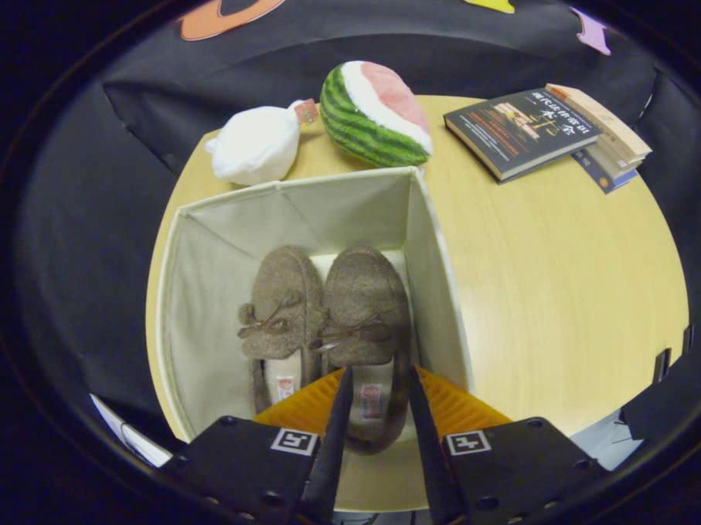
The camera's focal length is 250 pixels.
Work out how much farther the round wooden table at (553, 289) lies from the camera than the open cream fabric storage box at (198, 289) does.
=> around 5.5 centimeters
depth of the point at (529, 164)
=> around 27.3 centimeters
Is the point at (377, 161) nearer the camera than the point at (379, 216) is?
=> nope
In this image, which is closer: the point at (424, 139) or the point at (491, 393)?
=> the point at (491, 393)
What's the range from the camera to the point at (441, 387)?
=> around 11.1 centimeters
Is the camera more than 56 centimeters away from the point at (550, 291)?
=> nope
